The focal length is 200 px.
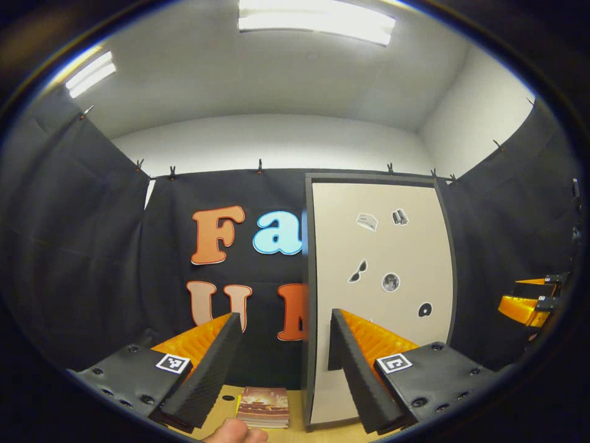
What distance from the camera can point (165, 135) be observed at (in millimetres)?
1898

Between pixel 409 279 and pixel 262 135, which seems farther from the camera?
pixel 262 135

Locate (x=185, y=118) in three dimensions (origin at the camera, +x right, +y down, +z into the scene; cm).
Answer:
(-144.7, -158.8, 199.9)

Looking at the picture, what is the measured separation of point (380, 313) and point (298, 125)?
2.257m

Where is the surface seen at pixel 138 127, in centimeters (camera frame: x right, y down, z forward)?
(-225.8, -158.8, 184.5)

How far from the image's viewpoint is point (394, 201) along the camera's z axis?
1.425ft

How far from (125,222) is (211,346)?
39.57 inches

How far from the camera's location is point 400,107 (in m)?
1.790

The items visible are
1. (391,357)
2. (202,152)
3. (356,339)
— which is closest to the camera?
(391,357)

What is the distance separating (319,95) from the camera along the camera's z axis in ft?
5.920

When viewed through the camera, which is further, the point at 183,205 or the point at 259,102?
the point at 259,102

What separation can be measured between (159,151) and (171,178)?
133.7cm

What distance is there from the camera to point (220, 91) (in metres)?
1.659

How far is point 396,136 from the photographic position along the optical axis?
2120 millimetres

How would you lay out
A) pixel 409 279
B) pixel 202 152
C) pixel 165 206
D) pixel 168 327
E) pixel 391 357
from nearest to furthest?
pixel 391 357, pixel 409 279, pixel 168 327, pixel 165 206, pixel 202 152

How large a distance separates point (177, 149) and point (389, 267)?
238.9cm

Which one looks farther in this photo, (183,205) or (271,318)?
(183,205)

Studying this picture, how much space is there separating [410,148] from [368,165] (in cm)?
82.9

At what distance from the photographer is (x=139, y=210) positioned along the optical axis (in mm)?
842

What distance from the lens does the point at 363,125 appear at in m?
2.130

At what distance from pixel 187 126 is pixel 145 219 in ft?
6.054

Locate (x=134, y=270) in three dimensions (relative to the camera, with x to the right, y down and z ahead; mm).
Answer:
(-775, 270, 691)

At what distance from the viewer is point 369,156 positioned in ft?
6.488
